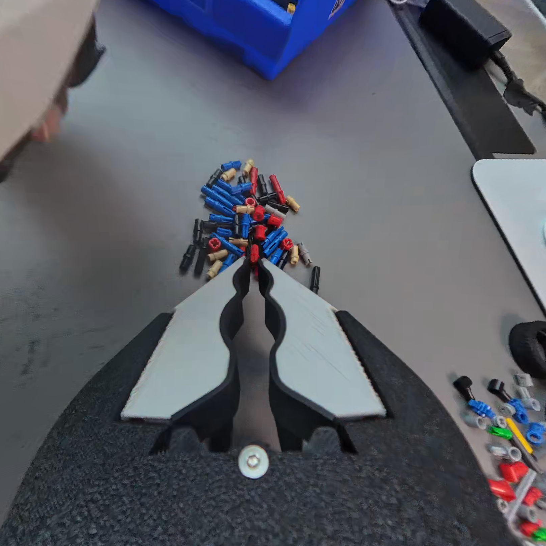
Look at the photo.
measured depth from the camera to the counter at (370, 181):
24.1 centimetres
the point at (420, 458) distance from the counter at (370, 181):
22.4 centimetres
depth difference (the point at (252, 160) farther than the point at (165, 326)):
11.5 centimetres
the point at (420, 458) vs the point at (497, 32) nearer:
The point at (420, 458)
